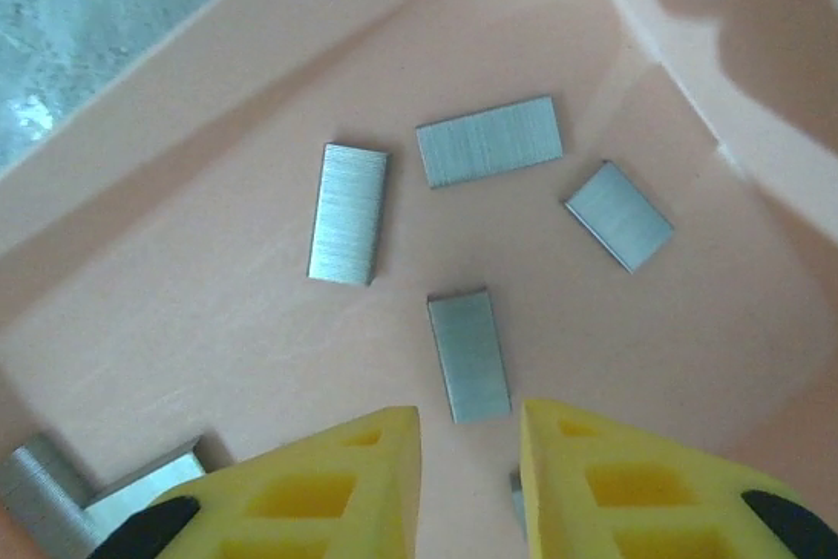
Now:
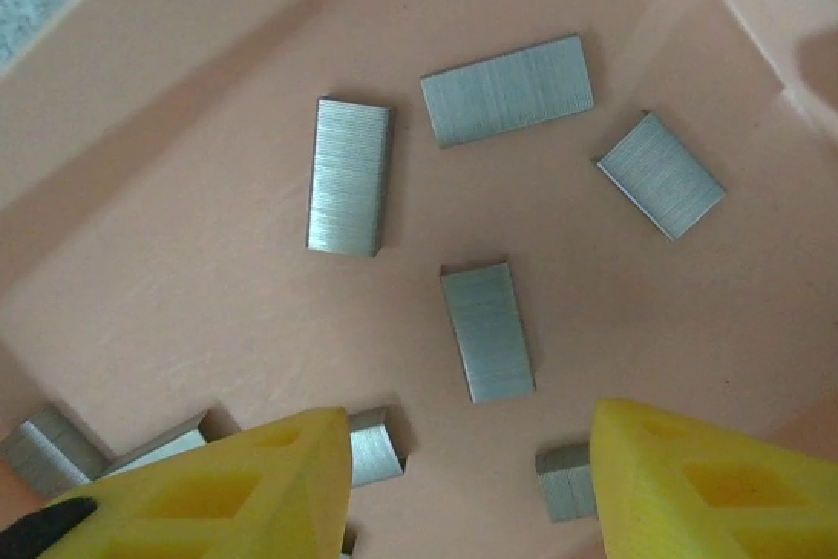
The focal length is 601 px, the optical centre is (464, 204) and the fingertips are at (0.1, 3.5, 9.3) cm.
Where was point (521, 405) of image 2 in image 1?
[498, 425]
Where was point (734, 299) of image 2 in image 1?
[684, 325]
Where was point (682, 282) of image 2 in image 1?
[639, 310]
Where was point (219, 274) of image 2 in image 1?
[222, 303]
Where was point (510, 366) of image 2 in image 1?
[489, 389]
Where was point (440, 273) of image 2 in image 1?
[427, 300]
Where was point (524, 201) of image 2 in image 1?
[502, 236]
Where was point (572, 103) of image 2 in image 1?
[544, 152]
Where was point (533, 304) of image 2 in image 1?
[510, 330]
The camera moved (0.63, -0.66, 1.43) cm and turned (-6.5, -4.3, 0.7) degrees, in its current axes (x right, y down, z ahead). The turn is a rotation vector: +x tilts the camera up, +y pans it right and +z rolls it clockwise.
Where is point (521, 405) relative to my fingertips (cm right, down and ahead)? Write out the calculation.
In image 1: (498, 425)
Lens distortion: small
With the camera's turn undone = (498, 425) rotated by (6.5, 4.3, -0.7) degrees = (544, 351)
Disparity in y = 351 - 405 = -54 px
Pixels from centre = 351 - 204 = 147 px
Depth = (focal length × move down - pixels from centre × move ahead) / disparity = (601 × (-0.66) - 147 × 1.43) / (-54) = (-396.66 - 210.21) / (-54) = -606.87 / (-54) = 11.2 cm
Right of the camera = (x - centre x) × depth / focal length = (521 - 464) × 11.2 / 601 = 1.1 cm
Down from the camera = (y - centre y) × depth / focal length = (405 - 204) × 11.2 / 601 = 3.7 cm
Offset = (right, down, depth) - fingertips = (1.1, 3.7, 11.2) - (0.1, 3.5, 9.3) = (1.0, 0.2, 1.9) cm
Between the fingers? no
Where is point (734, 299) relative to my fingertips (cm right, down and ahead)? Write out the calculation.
In image 1: (684, 325)
Lens distortion: small
With the camera's turn undone = (684, 325) rotated by (6.5, 4.3, -0.7) degrees = (734, 255)
Disparity in y = 255 - 299 = -44 px
Pixels from centre = 255 - 204 = 51 px
Depth = (focal length × move down - pixels from centre × move ahead) / disparity = (601 × (-0.66) - 51 × 1.43) / (-44) = (-396.66 - 72.93) / (-44) = -469.59 / (-44) = 10.7 cm
Right of the camera = (x - centre x) × depth / focal length = (734 - 464) × 10.7 / 601 = 4.8 cm
Down from the camera = (y - centre y) × depth / focal length = (299 - 204) × 10.7 / 601 = 1.7 cm
Offset = (right, down, depth) - fingertips = (4.8, 1.7, 10.7) - (0.1, 3.5, 9.3) = (4.7, -1.8, 1.4) cm
Between the fingers? no
